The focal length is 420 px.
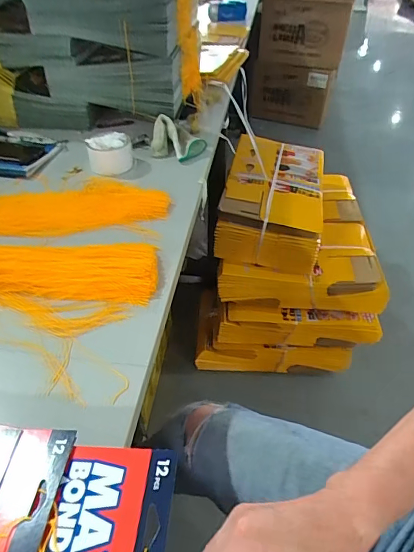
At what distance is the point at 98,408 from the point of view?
0.439 metres

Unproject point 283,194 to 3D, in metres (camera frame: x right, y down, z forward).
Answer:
(0.208, -0.221, 1.135)

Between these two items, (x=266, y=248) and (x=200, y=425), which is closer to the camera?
(x=200, y=425)

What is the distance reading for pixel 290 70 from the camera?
224.2 centimetres

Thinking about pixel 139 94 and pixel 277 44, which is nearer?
pixel 139 94

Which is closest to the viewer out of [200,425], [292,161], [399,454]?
[399,454]

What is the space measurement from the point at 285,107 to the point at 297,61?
0.758 feet

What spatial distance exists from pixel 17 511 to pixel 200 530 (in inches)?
29.45

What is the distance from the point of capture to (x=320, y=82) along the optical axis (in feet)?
7.236

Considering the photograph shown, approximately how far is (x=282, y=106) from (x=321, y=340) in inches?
63.38

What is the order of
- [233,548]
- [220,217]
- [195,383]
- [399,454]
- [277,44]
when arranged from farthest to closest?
[277,44] > [195,383] > [220,217] > [399,454] > [233,548]

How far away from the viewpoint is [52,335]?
0.509 meters

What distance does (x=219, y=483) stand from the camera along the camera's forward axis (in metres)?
0.527

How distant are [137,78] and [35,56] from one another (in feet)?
0.725

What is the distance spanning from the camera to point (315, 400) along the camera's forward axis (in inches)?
58.23

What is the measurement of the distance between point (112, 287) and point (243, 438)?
10.17 inches

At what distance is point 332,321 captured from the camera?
3.718 feet

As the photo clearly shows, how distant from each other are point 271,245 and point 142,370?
26.07 inches

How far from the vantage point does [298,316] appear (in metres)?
1.172

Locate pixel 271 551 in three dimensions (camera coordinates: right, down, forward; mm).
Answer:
(43, 183, 276)

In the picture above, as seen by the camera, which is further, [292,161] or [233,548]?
[292,161]

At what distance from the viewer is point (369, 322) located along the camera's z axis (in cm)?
113.9

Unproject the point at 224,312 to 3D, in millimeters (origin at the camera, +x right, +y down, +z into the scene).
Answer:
(51, 105, 1185)
